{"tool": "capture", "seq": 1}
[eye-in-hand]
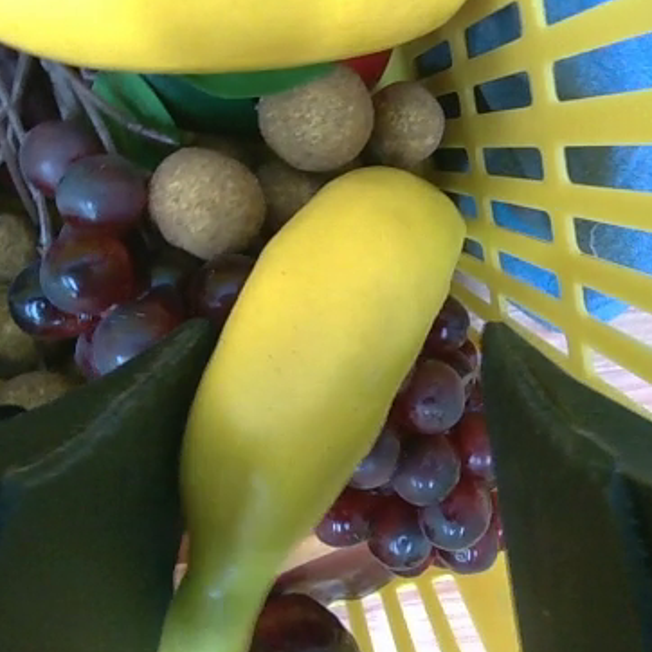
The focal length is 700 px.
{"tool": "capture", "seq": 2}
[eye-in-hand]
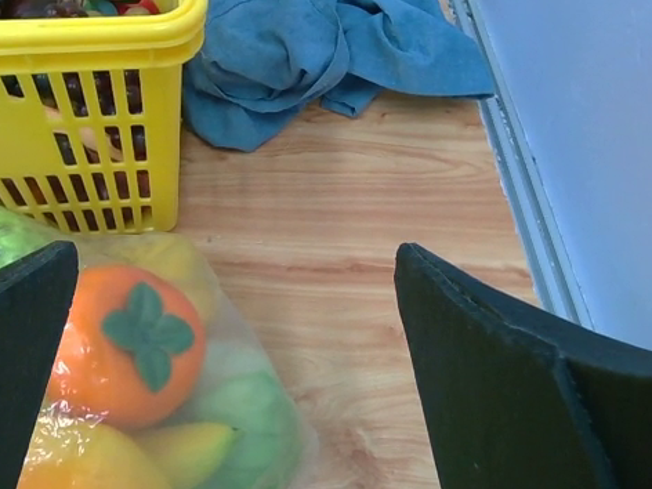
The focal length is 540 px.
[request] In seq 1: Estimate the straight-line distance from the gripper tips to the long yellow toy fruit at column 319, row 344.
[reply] ~1.1 inches.
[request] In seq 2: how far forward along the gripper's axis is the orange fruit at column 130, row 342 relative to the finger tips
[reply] ~1.0 inches.
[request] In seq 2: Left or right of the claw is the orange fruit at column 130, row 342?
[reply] Left.
